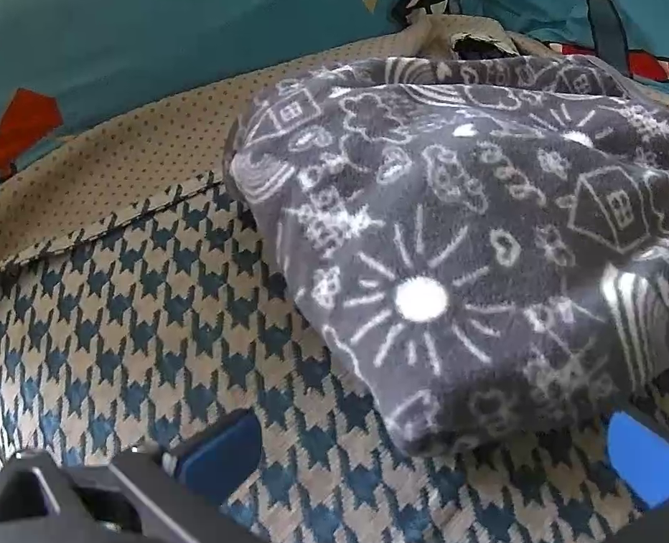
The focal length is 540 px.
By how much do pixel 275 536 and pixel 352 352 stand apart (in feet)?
0.248

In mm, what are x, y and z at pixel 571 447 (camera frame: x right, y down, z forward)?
(96, 74, 197)

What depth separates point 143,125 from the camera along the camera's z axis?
33.9 centimetres

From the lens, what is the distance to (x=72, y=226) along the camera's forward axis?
29.2 centimetres

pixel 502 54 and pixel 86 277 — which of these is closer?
pixel 86 277

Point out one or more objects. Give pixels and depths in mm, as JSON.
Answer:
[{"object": "houndstooth seat", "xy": [135, 311], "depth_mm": 252}, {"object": "folded grey fleece garment", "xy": [495, 239], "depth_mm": 184}]

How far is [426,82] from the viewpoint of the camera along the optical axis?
0.283 meters

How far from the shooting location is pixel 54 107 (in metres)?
0.289

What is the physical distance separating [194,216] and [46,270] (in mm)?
93

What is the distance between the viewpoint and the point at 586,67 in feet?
0.943

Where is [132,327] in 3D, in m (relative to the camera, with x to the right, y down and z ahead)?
(-0.099, 0.026, 0.246)

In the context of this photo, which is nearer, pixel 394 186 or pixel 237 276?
pixel 394 186

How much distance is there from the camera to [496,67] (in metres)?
0.298

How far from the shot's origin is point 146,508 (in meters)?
0.079

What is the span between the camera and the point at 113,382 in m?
0.227

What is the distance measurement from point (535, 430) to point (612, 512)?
6.1cm

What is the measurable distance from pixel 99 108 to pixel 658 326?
335 mm

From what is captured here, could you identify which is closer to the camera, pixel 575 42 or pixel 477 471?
pixel 477 471
